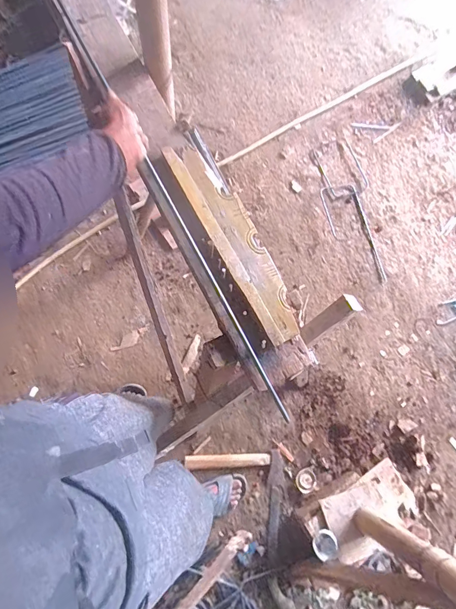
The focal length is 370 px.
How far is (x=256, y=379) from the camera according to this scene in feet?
2.206

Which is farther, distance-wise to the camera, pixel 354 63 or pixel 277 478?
pixel 354 63

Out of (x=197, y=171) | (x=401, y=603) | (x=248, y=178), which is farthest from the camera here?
(x=248, y=178)

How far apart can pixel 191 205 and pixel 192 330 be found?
2.667 feet

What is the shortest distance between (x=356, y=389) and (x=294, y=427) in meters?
0.282

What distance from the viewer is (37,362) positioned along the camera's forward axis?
1473 mm

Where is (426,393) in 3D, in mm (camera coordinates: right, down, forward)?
(788, 352, 1474)

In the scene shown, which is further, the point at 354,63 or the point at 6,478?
the point at 354,63

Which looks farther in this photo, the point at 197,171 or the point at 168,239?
the point at 168,239

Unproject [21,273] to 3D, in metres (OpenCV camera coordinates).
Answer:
(-0.883, -0.132, 1.583)

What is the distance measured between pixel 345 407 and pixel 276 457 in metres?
0.324

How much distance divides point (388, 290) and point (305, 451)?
2.395ft

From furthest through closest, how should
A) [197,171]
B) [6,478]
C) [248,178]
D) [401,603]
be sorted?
1. [248,178]
2. [401,603]
3. [197,171]
4. [6,478]

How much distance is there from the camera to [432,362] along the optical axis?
1.514 m

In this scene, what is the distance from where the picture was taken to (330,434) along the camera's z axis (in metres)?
1.401

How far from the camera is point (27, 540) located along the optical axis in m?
0.281

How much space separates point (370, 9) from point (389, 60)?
364 millimetres

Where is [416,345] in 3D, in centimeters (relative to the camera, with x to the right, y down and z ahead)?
(77.1, 16.9, 151.8)

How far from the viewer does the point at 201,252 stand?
67.8cm

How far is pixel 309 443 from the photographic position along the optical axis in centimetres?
139.8

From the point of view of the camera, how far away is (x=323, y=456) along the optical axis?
1.388 meters

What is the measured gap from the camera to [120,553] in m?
0.395

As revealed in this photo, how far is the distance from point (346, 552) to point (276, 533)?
0.784 feet
